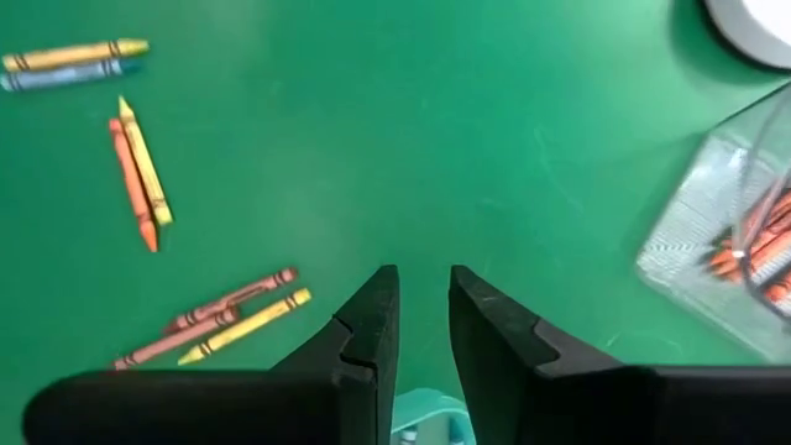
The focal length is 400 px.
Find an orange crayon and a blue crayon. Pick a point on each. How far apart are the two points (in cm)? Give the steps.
Orange crayon: at (141, 210), depth: about 26.1 cm
Blue crayon: at (22, 80), depth: about 27.2 cm
Gap across the image: about 12.5 cm
Depth gap = 27.2 - 26.1 = 1.1 cm
Total distance = sqrt(gap across the image^2 + depth gap^2) = sqrt(12.5^2 + 1.1^2) = 12.5 cm
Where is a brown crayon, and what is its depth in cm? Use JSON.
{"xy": [226, 317], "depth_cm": 25.5}
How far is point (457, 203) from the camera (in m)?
0.28
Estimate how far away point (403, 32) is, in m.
0.29
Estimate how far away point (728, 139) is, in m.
0.29
